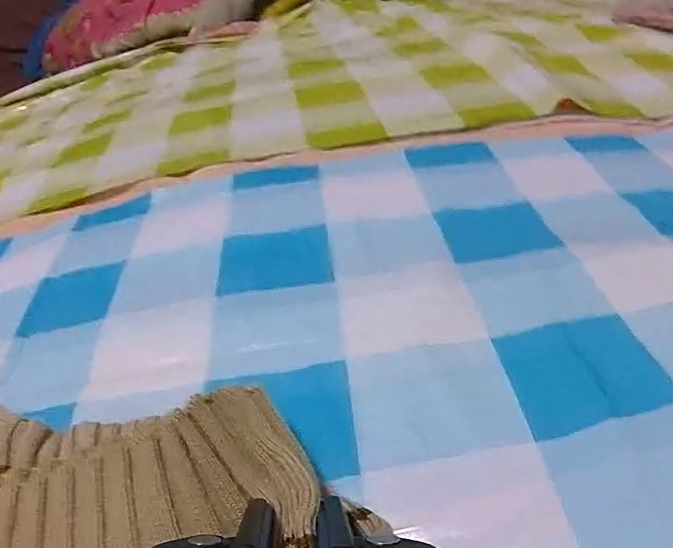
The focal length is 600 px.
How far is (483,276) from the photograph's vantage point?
264 mm

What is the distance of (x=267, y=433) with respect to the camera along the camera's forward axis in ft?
0.523

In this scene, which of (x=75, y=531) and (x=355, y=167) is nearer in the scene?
(x=75, y=531)

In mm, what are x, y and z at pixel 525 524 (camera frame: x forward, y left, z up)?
(153, -54, -68)

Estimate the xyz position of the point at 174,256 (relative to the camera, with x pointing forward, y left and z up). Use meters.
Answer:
(0.319, 0.087, 0.010)

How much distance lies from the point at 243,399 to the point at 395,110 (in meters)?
0.340

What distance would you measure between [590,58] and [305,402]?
0.491 meters

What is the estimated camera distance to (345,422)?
0.656 feet

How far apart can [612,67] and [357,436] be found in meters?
0.478

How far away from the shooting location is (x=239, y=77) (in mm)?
630

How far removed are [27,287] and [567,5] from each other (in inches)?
30.85

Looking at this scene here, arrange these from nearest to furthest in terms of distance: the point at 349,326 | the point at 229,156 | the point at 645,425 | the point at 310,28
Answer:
the point at 645,425, the point at 349,326, the point at 229,156, the point at 310,28

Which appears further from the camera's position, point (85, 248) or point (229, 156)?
point (229, 156)

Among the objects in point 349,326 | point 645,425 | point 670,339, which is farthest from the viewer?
point 349,326

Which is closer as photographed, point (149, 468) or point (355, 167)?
point (149, 468)

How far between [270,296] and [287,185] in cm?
11.8

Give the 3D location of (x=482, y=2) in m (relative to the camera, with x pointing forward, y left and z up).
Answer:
(0.802, -0.212, 0.398)

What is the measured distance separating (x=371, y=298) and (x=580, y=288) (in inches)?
3.58

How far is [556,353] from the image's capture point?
8.37 inches

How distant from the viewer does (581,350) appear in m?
0.211

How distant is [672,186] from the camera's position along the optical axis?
1.058ft

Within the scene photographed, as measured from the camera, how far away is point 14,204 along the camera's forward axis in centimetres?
45.0

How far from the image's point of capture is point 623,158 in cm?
35.9
